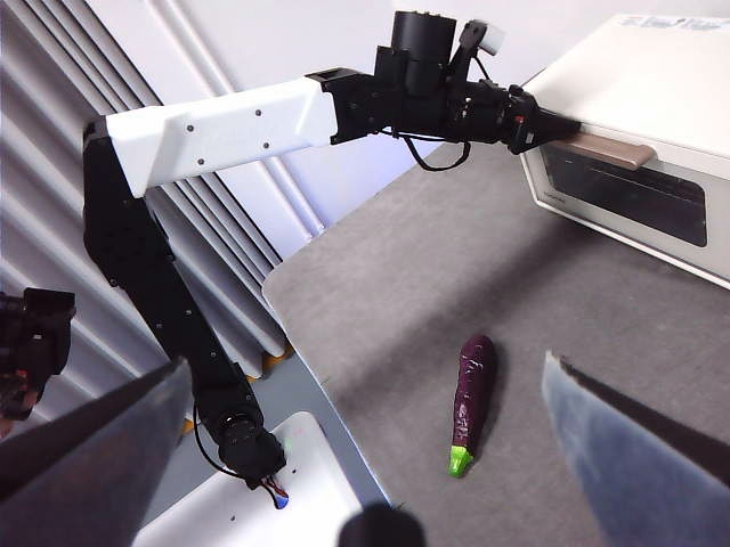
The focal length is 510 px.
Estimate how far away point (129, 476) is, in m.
0.088
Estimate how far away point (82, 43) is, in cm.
119.8
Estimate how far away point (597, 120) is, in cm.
54.4
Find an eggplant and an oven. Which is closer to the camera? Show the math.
Eggplant: pixel (470, 401), depth ≈ 57.5 cm
Oven: pixel (650, 149), depth ≈ 50.1 cm
Compare the depths: 50.1 < 57.5
Answer: oven
